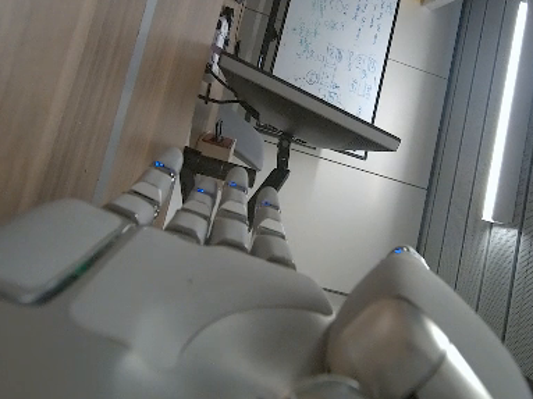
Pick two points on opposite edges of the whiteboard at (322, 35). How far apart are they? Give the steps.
Physical size: about 76.3 cm
Edge pixels: (283, 26), (387, 52)
Size in the image = sqrt((387 - 283)^2 + (52 - 26)^2) = 107 px
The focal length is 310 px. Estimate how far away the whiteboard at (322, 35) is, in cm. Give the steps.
Depth = focal length * physical size / size in the image = 310 * 76.3 / 107 = 221.1 cm
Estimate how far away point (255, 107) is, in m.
0.650
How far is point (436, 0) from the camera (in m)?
2.442
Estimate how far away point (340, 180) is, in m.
2.384
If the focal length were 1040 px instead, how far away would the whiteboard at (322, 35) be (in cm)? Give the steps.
Depth = focal length * physical size / size in the image = 1040 * 76.3 / 107 = 741.6 cm
